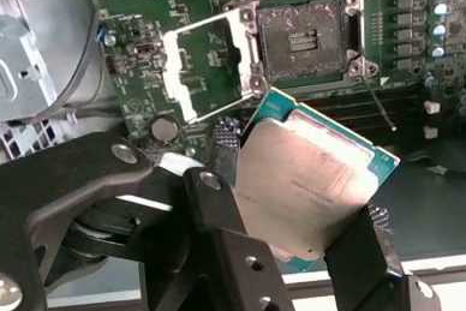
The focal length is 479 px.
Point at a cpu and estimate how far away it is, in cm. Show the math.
Position in the image: (321, 172)
Edge pixels: (241, 149), (351, 215)
Apparent size = sqrt((351 - 241)**2 + (215 - 149)**2) = 128 px
Actual size ~ 3.9 cm
Distance = focal length * actual size / apparent size = 479 * 3.9 / 128 = 14.6 cm
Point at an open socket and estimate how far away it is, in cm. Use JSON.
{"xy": [303, 37], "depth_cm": 33.1}
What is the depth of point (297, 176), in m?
0.139
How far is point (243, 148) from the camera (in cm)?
13.8
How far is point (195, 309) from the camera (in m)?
0.090
